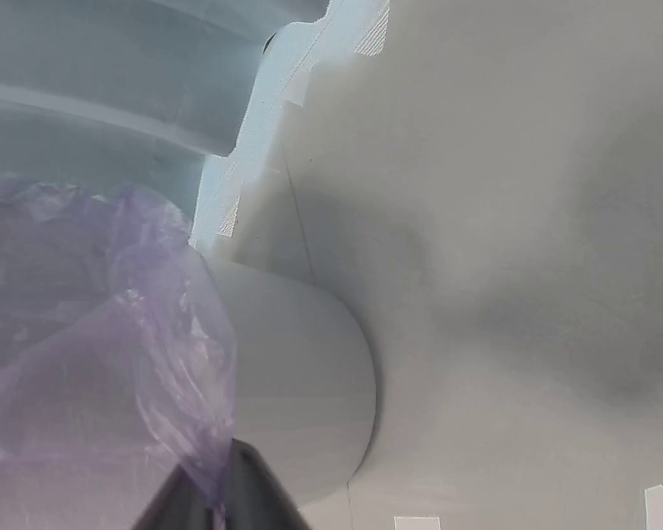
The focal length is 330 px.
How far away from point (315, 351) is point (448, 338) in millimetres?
75

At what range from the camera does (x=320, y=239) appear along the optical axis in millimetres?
294

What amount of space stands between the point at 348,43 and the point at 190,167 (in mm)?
306

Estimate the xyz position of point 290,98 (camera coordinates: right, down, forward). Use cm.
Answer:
(-3.9, -19.6, 37.1)

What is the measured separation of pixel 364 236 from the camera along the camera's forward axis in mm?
255

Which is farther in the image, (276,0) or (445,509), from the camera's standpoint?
(276,0)

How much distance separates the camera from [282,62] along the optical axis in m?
0.38

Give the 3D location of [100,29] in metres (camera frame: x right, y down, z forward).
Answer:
(-0.228, -0.267, 0.258)

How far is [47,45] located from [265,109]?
27.4 cm

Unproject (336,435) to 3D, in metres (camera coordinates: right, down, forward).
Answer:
(0.007, 0.095, 0.179)

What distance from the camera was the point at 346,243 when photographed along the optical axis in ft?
0.88

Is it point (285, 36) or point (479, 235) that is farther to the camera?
point (285, 36)

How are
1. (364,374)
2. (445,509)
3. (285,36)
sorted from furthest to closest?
(285,36) > (364,374) > (445,509)

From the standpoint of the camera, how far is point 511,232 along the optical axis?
17.3cm

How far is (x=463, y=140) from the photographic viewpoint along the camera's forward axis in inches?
7.99

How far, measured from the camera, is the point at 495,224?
0.18m

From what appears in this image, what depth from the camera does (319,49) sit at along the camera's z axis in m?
0.34

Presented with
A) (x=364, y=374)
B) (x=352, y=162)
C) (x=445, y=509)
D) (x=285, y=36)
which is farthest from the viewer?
(x=285, y=36)

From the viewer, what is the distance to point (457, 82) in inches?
8.31

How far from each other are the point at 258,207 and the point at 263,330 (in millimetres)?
251

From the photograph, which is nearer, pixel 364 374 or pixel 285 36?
pixel 364 374

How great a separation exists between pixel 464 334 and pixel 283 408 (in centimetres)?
10.3

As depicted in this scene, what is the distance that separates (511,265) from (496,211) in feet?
0.10
